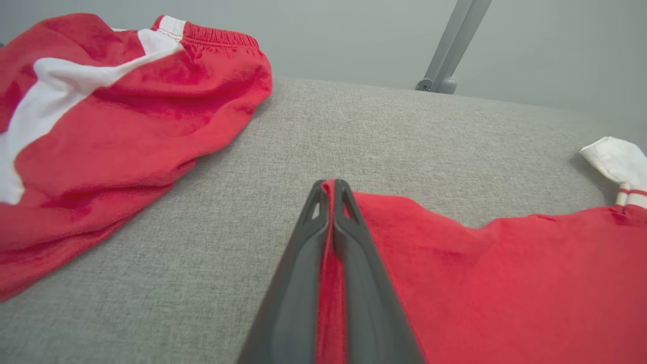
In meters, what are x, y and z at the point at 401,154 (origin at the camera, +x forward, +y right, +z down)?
(0.193, 0.061, -0.015)

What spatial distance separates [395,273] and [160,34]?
0.24m

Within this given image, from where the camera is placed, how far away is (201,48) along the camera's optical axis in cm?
20.1

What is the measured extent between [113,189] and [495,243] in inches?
8.51

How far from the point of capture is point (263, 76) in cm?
20.7

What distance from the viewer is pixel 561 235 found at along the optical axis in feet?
0.49

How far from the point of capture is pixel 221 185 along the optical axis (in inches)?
6.12

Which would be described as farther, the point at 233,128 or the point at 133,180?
the point at 233,128

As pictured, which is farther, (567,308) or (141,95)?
(141,95)

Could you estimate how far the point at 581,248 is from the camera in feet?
0.48

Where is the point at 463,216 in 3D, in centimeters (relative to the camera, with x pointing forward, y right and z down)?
(16.1, 9.3, 2.8)

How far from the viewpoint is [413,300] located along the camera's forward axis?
12.1 cm

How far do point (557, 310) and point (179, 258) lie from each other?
0.20m

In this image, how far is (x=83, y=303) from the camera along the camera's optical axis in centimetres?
10.8

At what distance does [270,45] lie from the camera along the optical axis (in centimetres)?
49.3

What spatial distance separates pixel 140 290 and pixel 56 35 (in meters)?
0.20

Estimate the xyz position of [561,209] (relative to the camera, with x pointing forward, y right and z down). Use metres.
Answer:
(0.173, 0.174, 0.026)

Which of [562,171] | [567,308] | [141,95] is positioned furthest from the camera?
[562,171]

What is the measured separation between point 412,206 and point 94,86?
0.676 feet

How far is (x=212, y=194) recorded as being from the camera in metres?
0.15

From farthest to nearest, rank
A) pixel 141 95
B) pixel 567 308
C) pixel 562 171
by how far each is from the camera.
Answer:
pixel 562 171 > pixel 141 95 > pixel 567 308

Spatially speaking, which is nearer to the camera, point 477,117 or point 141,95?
point 141,95

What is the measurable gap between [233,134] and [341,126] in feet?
0.28
